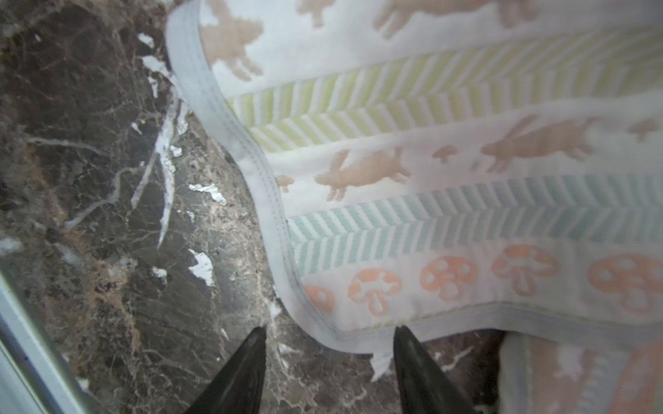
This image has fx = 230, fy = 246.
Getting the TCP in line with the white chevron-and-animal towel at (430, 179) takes 5.4 centimetres to the right and 4.5 centimetres up.
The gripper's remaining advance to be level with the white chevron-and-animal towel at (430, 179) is 5.2 centimetres.
